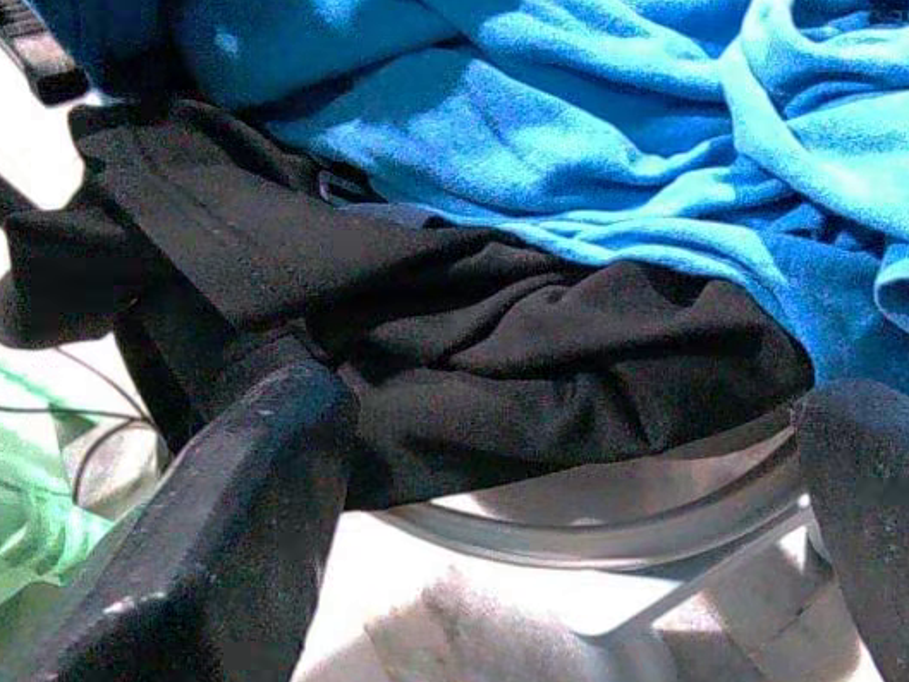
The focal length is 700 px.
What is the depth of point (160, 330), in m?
0.19
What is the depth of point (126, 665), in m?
0.06
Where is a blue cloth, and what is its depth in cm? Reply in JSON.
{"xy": [853, 150], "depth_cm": 13.3}
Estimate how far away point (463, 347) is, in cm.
17.0
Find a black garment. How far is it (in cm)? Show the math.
Location: (500, 361)
Endpoints: (15, 217), (681, 442)
Span in pixels = √((681 − 15)² + (442 − 217)²) = 703 px
Real span ≈ 18.0 cm
Distance from the camera = focal length × real span ÷ span in pixels = 700 × 18.0 ÷ 703 = 17.9 cm
